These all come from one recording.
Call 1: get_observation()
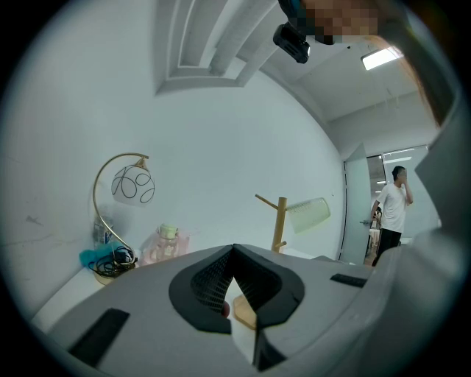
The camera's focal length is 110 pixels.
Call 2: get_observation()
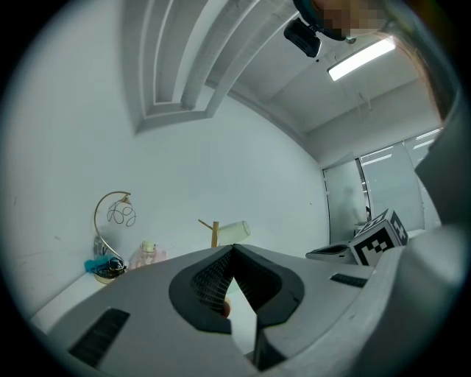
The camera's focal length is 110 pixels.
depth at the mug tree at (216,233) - 37 cm.
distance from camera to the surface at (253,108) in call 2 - 163 cm.
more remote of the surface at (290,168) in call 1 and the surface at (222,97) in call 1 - The surface at (290,168) in call 1.
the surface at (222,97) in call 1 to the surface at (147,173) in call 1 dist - 72 cm.
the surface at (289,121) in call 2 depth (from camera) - 225 cm.
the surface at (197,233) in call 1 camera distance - 52 cm.
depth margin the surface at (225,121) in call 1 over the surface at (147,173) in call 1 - 37 cm.
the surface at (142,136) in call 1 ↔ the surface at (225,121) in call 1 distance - 48 cm.
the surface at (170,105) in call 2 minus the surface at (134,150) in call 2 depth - 18 cm.
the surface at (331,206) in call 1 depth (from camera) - 138 cm.
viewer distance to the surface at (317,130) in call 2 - 252 cm.
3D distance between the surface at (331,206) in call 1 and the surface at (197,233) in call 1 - 186 cm.
